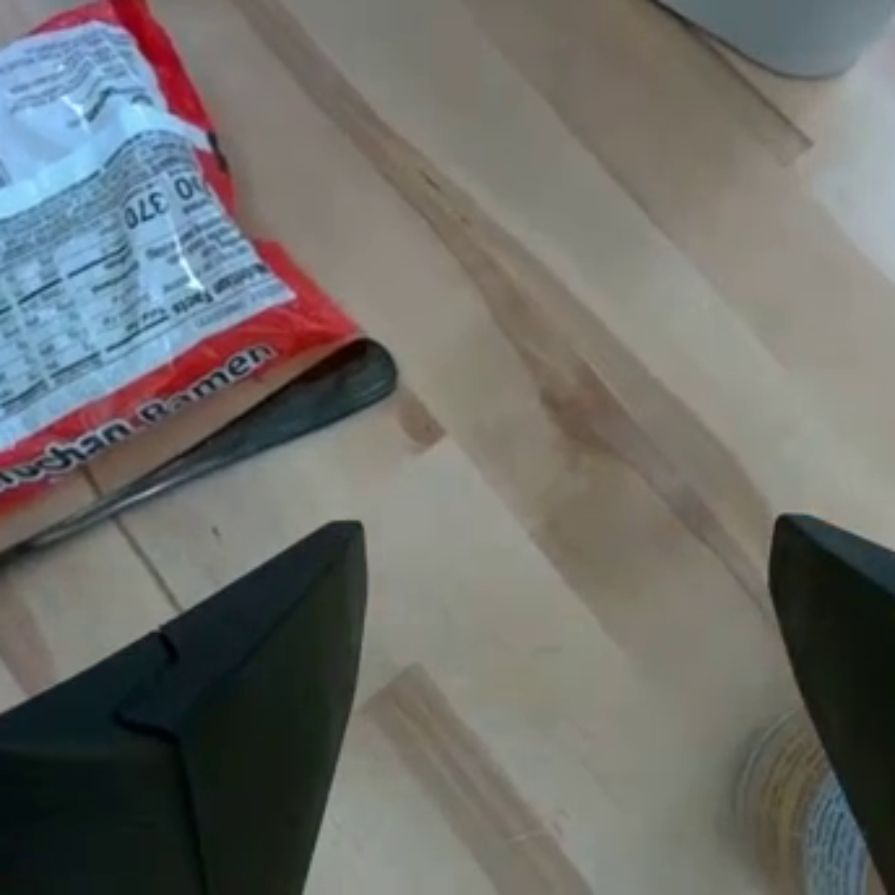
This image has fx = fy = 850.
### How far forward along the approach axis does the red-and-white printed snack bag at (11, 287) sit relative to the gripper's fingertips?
About 118mm along the axis.

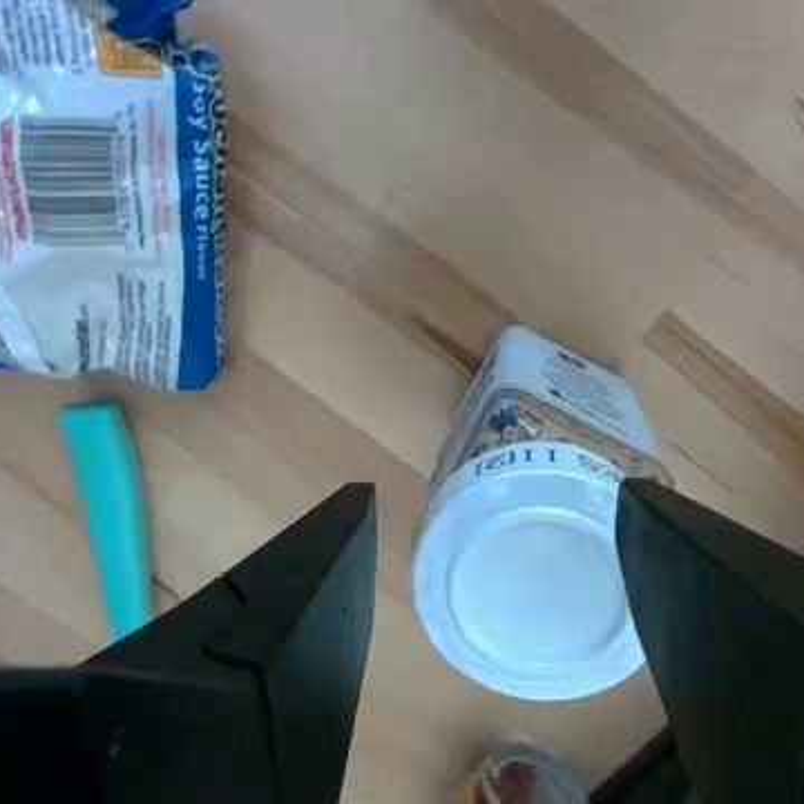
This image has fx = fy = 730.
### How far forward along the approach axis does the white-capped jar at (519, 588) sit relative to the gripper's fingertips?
About 8mm along the axis.

